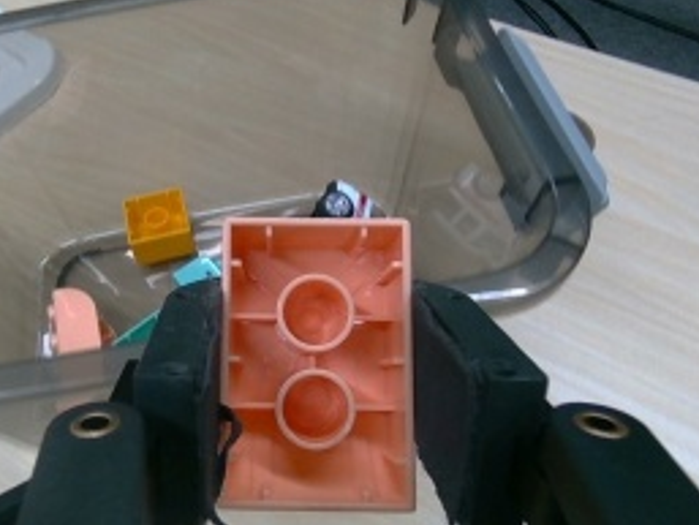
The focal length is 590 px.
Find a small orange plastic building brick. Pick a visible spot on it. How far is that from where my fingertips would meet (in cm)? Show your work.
Where the fingertips would meet: at (309, 322), depth ≈ 11.2 cm
Small orange plastic building brick: at (316, 270), depth ≈ 10.7 cm
Ahead = object depth - fingertip depth = 10.7 - 11.2 = -0.5 cm
Right of the fingertips ≈ 0.1 cm
Down from the fingertips ≈ -1.0 cm
Straight-line distance = sqrt(ahead^2 + right^2 + down^2) = sqrt((-0.5)^2 + 0.1^2 + (-1.0)^2) = 1.1 cm
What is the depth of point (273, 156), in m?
0.315
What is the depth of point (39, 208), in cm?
31.8
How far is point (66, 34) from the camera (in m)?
0.242
